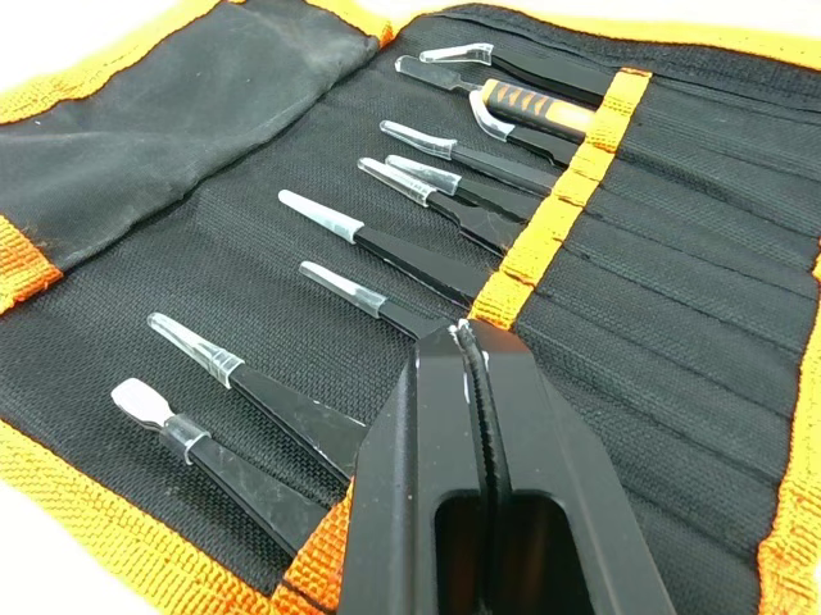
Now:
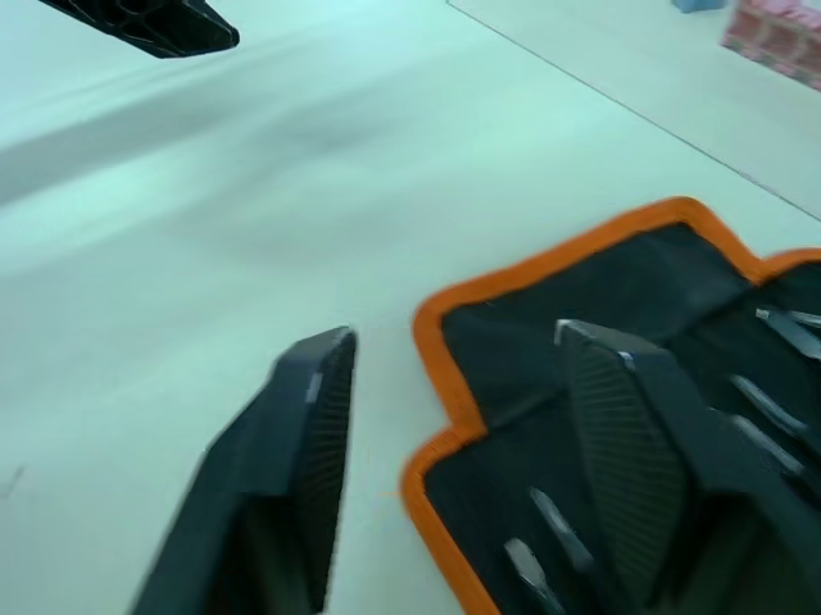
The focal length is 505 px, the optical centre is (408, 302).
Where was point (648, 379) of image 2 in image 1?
on the gripper
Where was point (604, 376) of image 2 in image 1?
on the gripper
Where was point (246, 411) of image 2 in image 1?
on the gripper
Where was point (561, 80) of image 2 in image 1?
out of view
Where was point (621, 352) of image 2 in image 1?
on the gripper
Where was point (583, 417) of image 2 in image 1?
on the gripper
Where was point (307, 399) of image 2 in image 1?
on the gripper
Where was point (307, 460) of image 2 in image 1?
on the gripper
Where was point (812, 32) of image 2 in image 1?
out of view
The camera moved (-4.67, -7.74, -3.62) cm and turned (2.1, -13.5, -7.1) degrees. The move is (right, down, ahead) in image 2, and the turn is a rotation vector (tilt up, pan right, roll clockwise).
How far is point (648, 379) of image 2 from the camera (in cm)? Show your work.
In image 1: it moves with the camera, so can't triangulate
Depth ≈ 6.8 cm
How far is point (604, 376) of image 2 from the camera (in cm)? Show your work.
In image 1: it moves with the camera, so can't triangulate
Depth ≈ 7.7 cm
